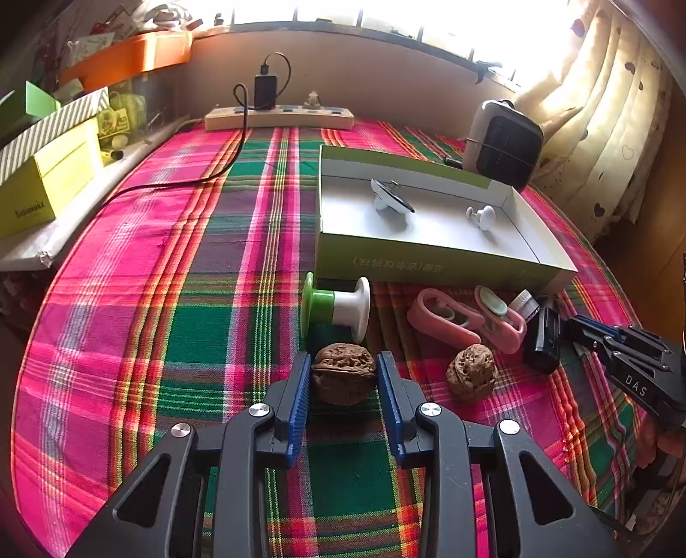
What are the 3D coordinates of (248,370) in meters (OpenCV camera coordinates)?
(-0.047, 0.039, 0.122)

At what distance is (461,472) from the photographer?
49 mm

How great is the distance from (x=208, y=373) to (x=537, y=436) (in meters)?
0.195

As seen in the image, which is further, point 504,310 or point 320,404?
point 504,310

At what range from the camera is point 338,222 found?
0.670ft

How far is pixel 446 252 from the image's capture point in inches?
5.93

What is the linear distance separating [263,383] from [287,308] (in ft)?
0.153

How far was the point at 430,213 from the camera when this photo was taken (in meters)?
0.238

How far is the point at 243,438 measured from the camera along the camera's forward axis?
63mm

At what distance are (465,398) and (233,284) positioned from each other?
0.146m

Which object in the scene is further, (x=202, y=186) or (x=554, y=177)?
(x=554, y=177)

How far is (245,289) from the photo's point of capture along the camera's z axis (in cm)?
15.3

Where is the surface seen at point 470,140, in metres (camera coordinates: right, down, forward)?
(0.182, -0.215, 0.301)

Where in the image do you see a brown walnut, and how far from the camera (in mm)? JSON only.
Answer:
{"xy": [343, 374], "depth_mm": 105}

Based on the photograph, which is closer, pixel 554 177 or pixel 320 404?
pixel 320 404

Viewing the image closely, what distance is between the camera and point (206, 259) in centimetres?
16.3

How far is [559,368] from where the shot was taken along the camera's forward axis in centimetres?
14.8

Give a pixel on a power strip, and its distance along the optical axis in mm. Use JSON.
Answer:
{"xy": [279, 117], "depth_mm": 355}

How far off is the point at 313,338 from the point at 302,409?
2.19 inches
